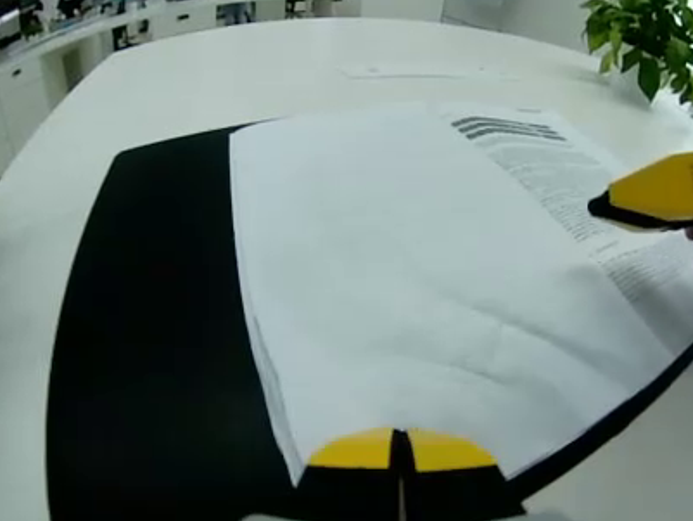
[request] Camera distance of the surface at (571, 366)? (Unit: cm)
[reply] ~13.3 cm.
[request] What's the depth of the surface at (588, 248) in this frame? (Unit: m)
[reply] ~0.187 m.
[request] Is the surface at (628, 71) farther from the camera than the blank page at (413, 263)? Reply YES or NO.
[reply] YES.
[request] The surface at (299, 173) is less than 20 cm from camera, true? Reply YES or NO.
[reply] NO.
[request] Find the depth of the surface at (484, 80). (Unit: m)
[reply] ~0.458 m.
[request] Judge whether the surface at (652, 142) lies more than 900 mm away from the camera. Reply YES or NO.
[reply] NO.
